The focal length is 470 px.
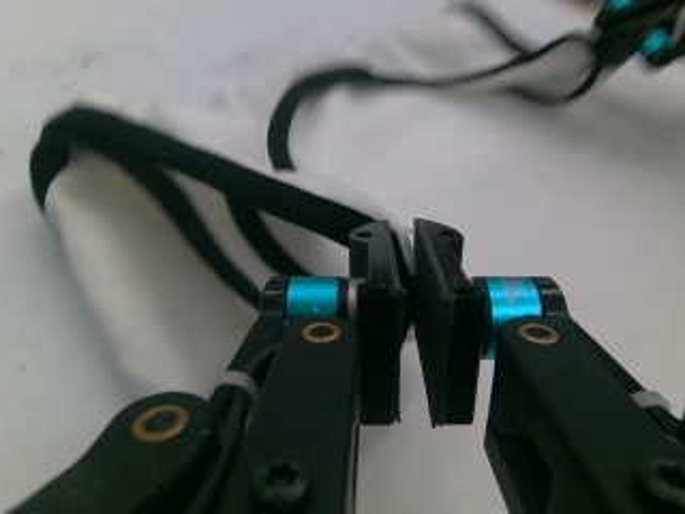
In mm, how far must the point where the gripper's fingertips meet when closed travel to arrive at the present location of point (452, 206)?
104

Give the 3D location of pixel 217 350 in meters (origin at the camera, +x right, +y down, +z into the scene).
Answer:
(-0.034, 0.025, 0.128)

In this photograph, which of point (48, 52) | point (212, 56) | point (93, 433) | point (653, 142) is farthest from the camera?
point (653, 142)

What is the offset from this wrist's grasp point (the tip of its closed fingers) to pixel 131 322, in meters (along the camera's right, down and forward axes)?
(-0.073, 0.016, 0.020)

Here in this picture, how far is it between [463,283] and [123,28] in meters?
0.245

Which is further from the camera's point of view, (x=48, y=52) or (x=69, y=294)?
(x=48, y=52)

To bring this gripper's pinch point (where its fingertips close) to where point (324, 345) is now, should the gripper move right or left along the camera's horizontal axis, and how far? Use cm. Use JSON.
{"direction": "left", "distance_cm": 1.7}

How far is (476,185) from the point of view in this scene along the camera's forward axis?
220 mm

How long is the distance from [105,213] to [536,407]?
138 mm

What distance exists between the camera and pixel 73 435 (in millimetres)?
118

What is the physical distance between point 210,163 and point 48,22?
0.169 metres

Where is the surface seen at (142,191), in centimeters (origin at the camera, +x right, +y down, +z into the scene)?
(-6.8, -2.2, 16.0)

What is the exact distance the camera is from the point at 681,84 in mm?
379

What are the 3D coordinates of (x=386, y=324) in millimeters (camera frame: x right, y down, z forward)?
(8, 12, 84)

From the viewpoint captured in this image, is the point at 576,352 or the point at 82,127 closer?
the point at 576,352

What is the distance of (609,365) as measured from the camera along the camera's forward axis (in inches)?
2.71

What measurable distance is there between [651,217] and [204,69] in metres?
0.243

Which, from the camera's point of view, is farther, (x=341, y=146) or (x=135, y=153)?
(x=341, y=146)

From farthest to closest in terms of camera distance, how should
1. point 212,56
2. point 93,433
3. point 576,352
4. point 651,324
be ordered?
point 212,56 → point 651,324 → point 93,433 → point 576,352

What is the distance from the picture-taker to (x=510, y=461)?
7.2cm

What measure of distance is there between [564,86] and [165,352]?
28.2cm

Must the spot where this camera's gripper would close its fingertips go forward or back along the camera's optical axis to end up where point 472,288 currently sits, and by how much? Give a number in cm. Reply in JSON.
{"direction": "back", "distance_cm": 2.8}

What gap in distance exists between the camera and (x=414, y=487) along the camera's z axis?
0.409ft

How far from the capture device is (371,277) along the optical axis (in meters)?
0.088

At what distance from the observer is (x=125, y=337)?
13.3 centimetres

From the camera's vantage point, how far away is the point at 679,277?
20.8 cm

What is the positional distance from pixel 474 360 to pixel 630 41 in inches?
10.07
